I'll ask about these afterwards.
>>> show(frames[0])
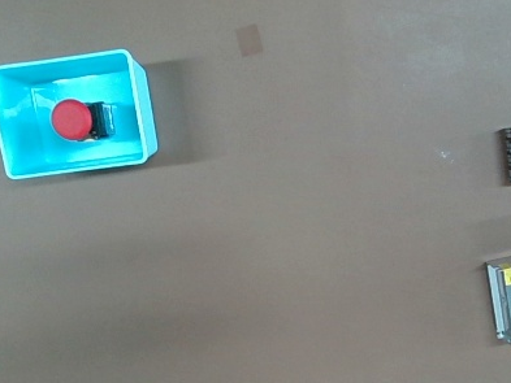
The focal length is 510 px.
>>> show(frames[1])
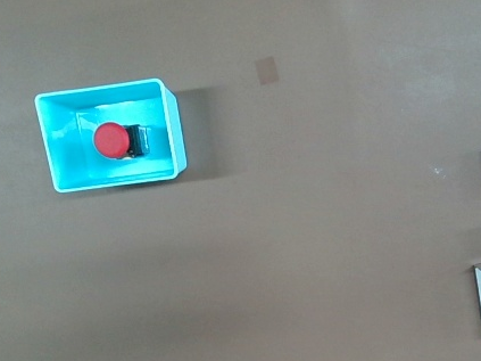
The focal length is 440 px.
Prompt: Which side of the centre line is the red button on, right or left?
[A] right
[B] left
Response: [B]

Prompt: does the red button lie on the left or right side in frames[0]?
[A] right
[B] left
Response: [B]

